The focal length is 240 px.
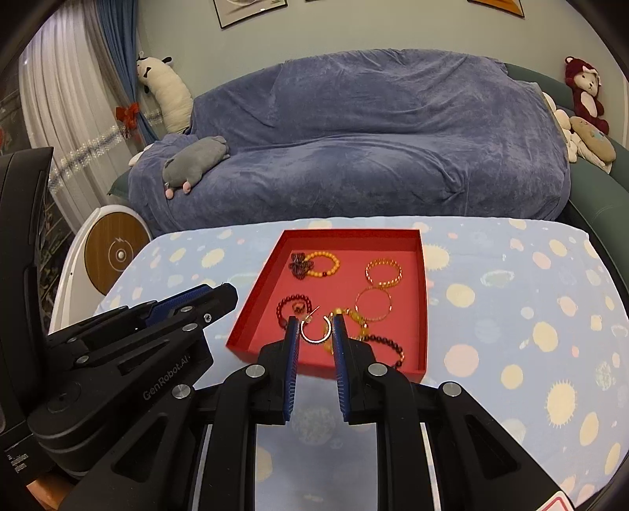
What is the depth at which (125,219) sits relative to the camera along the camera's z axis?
97.0cm

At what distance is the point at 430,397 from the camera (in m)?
0.07

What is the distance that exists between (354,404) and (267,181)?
38.37 inches

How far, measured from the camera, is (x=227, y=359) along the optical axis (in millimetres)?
322

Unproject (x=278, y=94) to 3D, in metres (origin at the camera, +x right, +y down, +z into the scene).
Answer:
(-0.213, -0.972, 1.137)

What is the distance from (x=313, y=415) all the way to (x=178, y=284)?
0.40 m

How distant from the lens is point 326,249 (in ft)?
1.46

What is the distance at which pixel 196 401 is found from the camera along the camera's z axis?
0.06 meters

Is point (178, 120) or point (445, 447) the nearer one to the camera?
point (445, 447)

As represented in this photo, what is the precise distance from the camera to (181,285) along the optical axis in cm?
46.6

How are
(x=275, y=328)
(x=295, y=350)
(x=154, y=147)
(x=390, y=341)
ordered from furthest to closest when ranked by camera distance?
(x=154, y=147) → (x=275, y=328) → (x=390, y=341) → (x=295, y=350)

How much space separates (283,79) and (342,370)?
151.7 cm

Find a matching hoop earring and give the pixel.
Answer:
(315, 339)

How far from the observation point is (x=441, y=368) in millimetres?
250

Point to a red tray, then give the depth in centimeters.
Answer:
[354, 236], 41.2 centimeters

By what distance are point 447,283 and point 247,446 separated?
367mm

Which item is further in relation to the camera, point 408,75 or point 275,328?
point 408,75

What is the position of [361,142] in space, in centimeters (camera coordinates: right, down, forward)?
(19.8, -53.4, 95.6)

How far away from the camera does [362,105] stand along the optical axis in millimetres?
1009
